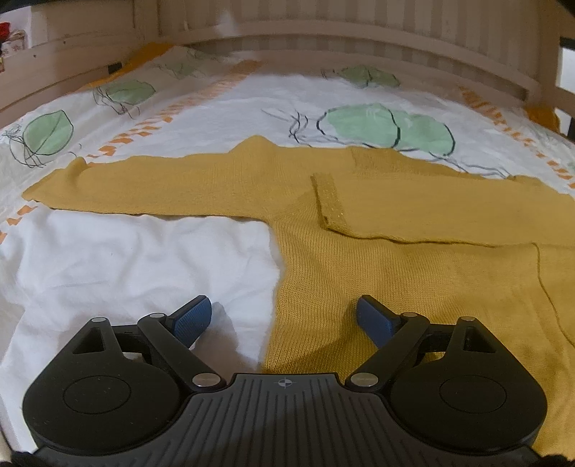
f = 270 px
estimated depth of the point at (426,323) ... 8.5 cm.
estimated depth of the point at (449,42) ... 74.4 cm.
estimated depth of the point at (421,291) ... 13.4 cm.
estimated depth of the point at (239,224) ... 18.6 cm.
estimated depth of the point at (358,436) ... 4.2 cm.
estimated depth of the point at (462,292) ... 13.0 cm.
